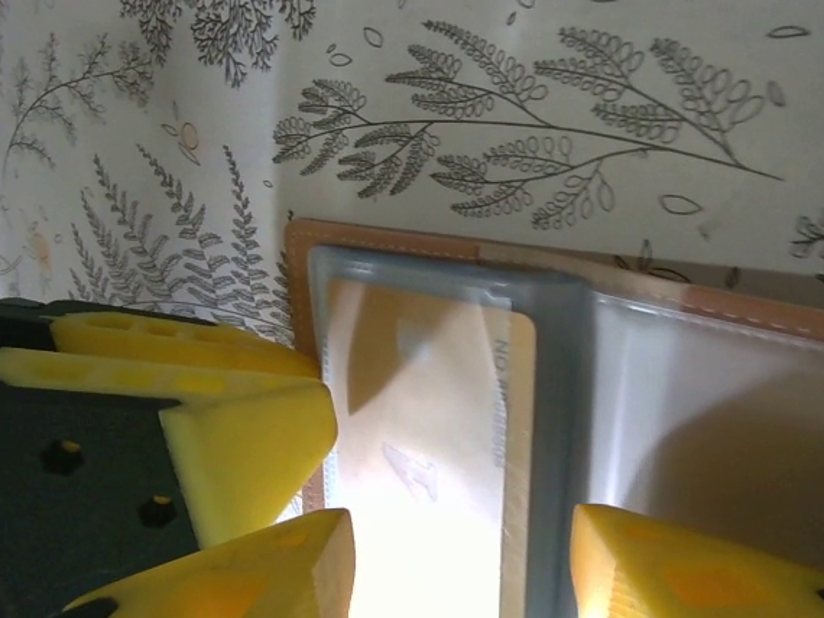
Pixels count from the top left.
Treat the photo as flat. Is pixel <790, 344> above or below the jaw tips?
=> Above
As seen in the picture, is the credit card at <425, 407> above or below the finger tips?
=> Above
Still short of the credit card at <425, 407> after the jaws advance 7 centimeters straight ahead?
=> No
